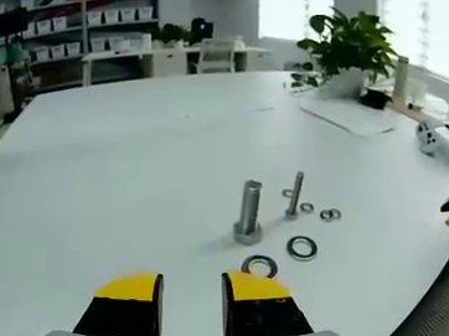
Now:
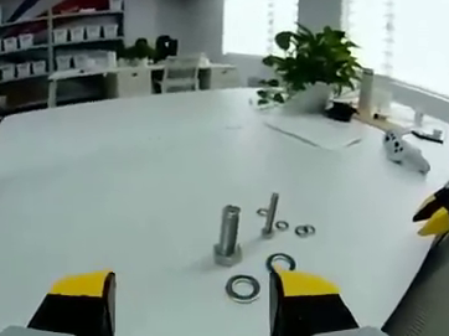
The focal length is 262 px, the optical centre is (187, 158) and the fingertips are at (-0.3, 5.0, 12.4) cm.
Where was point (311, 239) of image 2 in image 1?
[336, 224]
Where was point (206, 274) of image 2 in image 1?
[223, 252]
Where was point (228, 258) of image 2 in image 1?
[248, 237]
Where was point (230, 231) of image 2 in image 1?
[250, 208]
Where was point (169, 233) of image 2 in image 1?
[190, 210]
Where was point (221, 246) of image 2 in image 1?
[241, 224]
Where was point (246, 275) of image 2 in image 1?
[264, 256]
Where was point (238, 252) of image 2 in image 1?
[259, 231]
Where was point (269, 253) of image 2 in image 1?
[291, 235]
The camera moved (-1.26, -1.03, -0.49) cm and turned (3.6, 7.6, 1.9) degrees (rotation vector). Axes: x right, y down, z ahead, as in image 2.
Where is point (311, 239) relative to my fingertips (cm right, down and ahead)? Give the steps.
Match in image 1: (336, 224)
Lens distortion: too large to triangulate
Estimated depth ~ 30.3 cm
Right of the camera ~ 16.3 cm
Down from the camera ~ 10.7 cm
From the fingertips = (right, down, depth) - fingertips = (16.3, 10.7, 30.3) - (-0.3, 5.0, 12.4) = (16.6, 5.7, 17.9) cm
Would closing now pinch that exact spot? no
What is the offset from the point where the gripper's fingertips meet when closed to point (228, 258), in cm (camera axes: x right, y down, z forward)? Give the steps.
Match in image 1: (248, 237)
Lens distortion: small
Without the rotation = (248, 237) rotated by (-3.6, -7.6, -1.9) degrees = (216, 252)
Parallax in x = 216 - 228 = -12 px
Pixels from centre = 216 - 187 = 29 px
Depth = (focal length * move right - pixels from centre * move ahead) / parallax = (262 * (-1.26) - 29 * (-0.49)) / (-12) = (-330.12 - (-14.21)) / (-12) = -315.91 / (-12) = 26.3 cm
Right of the camera ~ 4.5 cm
Down from the camera ~ 10.7 cm
From the fingertips = (right, down, depth) - fingertips = (4.5, 10.7, 26.3) - (-0.3, 5.0, 12.4) = (4.8, 5.7, 13.9) cm
Would closing now pinch that exact spot? no
